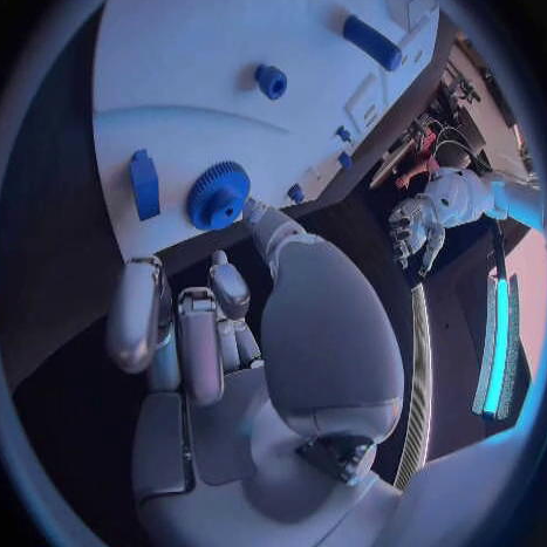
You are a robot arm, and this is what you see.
Depth ordering question: the point at column 303, row 161 in front of the point at column 353, row 234 relative to the camera? Return a boolean.
true
Which is at less depth: the point at column 378, row 259 or the point at column 316, row 154?
the point at column 316, row 154
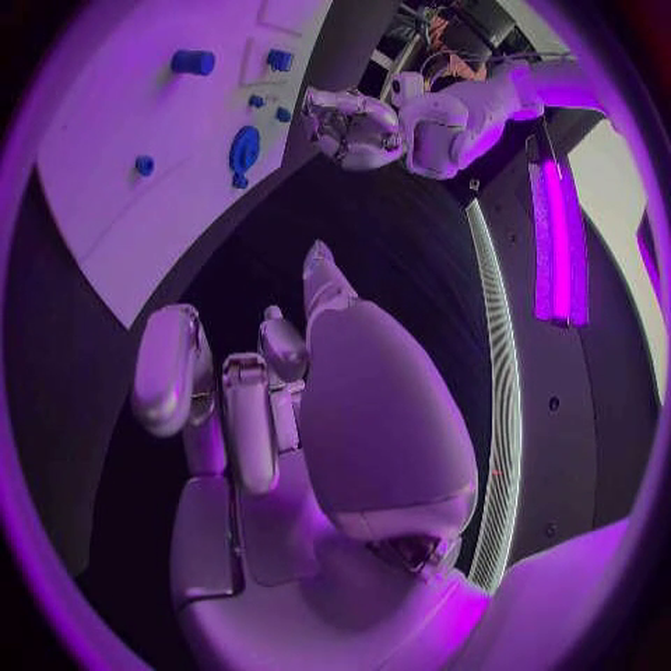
Depth ordering question: the point at column 196, row 213 in front of the point at column 439, row 292 relative to the camera? Return a boolean.
true
Which is at less depth: the point at column 292, row 133 or the point at column 179, row 260?
the point at column 179, row 260
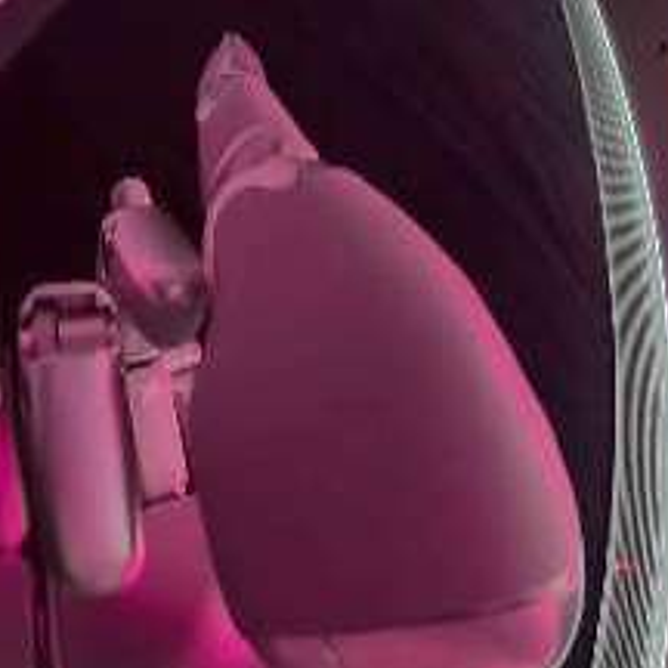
Depth ordering question: the point at column 518, row 273 in front of the point at column 567, row 10 relative to the camera? Return a boolean.
true
Which is at less depth: the point at column 415, row 26 or the point at column 508, row 94?
the point at column 415, row 26
